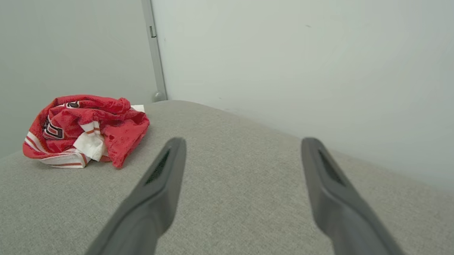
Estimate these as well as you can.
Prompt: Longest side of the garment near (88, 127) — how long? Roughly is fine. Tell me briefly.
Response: I'd say 7 inches.

